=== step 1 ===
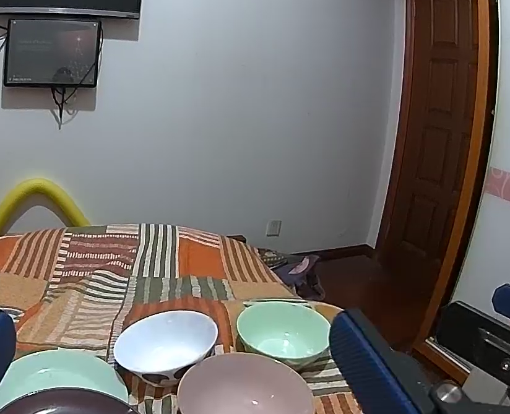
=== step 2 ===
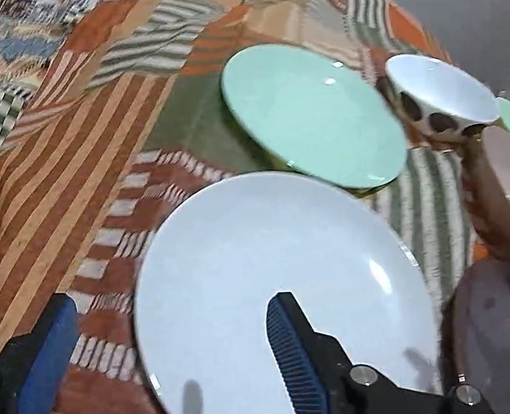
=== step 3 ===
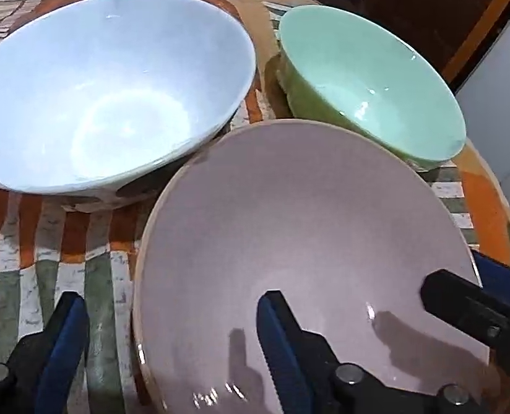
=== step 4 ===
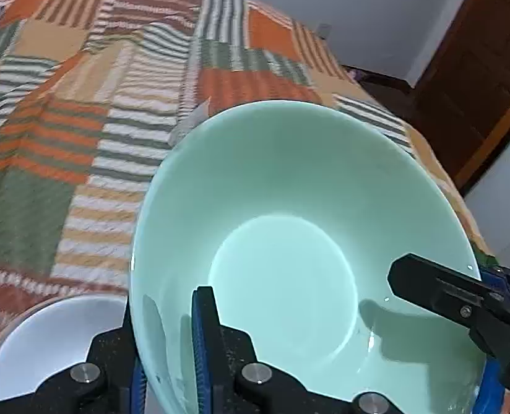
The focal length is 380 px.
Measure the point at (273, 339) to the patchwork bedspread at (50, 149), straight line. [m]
0.30 m
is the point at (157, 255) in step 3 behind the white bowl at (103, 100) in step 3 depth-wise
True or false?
false
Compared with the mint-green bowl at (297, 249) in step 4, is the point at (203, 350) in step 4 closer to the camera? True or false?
true
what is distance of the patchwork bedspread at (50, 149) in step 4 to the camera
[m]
0.33 m
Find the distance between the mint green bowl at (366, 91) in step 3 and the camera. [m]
0.28 m
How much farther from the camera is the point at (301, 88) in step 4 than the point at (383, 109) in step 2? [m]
0.17 m
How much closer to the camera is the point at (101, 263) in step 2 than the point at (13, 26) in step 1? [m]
0.93 m
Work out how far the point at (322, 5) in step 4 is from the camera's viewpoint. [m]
1.71 m
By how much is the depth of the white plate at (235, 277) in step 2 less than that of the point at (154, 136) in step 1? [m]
1.45 m
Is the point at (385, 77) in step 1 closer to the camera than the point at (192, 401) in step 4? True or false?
false
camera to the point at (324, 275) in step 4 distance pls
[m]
0.17 m
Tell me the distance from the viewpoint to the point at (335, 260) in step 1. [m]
2.50 m
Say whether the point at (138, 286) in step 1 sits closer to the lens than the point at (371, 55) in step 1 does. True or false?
true
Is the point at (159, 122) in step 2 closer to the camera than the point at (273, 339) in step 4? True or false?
false
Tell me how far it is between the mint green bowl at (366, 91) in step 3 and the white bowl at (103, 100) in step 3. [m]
0.19 m
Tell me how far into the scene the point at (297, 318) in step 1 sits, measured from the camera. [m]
0.59 m
